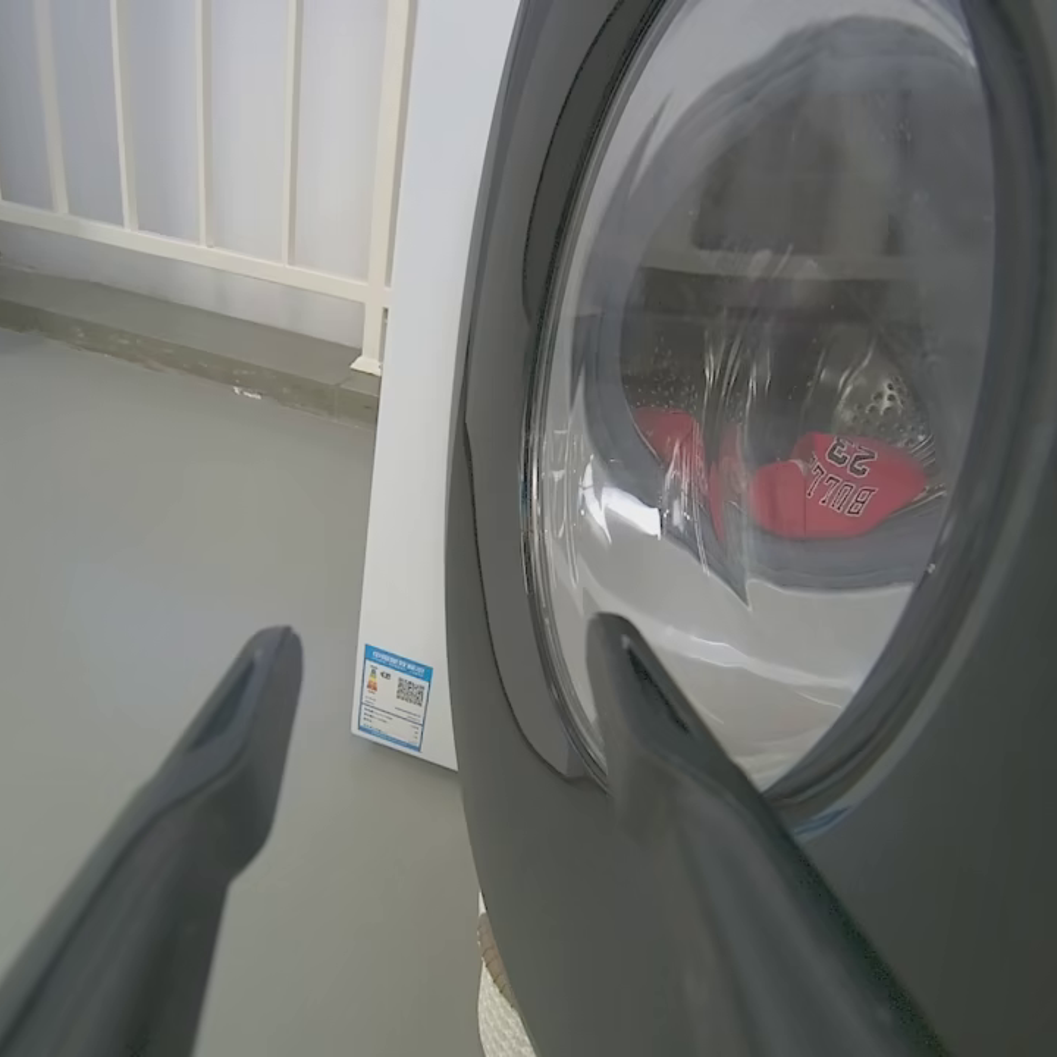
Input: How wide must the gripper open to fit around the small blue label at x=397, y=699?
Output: about 2.6 inches
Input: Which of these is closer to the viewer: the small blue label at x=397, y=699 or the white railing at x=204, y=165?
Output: the small blue label
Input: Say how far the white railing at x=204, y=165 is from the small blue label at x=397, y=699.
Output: about 39.3 inches
